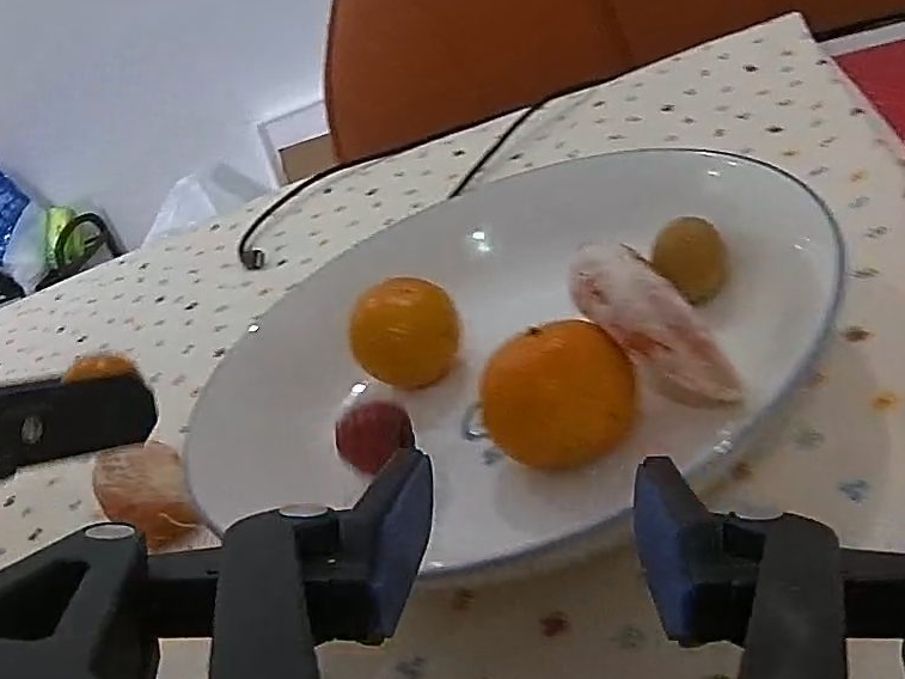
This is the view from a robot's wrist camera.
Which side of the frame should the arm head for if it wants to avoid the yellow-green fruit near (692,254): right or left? Left
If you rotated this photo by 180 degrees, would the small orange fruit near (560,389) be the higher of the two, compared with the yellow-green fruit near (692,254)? Yes
